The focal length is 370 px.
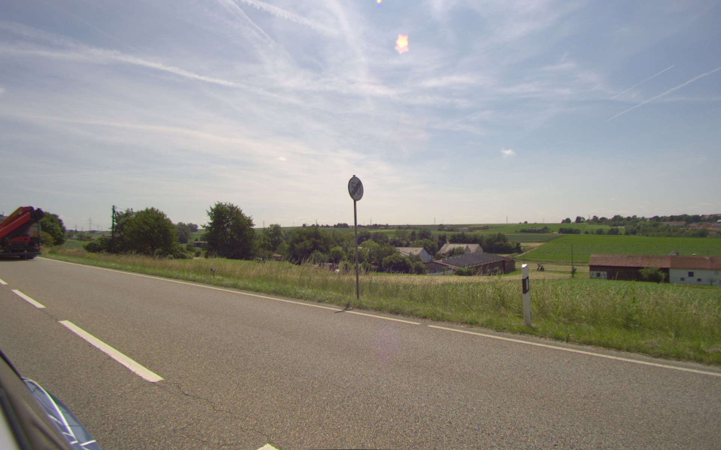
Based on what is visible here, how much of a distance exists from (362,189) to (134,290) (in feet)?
23.5

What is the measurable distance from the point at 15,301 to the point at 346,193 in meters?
7.88

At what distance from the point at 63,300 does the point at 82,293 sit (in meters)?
1.50

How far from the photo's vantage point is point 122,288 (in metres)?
11.1

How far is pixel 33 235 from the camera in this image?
79.5ft

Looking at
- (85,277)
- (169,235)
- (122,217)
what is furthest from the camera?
(122,217)

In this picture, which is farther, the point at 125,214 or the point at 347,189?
the point at 125,214

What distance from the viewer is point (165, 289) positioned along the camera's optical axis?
36.5 ft

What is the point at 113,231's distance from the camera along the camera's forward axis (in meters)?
70.4

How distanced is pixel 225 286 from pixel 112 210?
232 ft

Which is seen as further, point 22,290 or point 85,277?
point 85,277

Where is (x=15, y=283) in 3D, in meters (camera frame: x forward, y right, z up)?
(12.29, -11.13, -1.90)

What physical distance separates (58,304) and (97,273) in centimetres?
1013

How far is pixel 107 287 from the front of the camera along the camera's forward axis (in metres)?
11.3

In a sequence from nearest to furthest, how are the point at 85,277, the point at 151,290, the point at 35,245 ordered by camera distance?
the point at 151,290, the point at 85,277, the point at 35,245

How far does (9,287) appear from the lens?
433 inches

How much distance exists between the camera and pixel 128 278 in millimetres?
14665

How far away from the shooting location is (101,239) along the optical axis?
6960cm

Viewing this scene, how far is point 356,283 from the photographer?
38.7 ft

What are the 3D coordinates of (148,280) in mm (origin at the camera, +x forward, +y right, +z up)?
(13785, -7574, -2031)

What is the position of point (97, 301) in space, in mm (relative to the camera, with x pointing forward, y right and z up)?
(8696, -5976, -1758)

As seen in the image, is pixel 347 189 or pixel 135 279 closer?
pixel 347 189

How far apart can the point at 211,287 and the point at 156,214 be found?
58364 millimetres
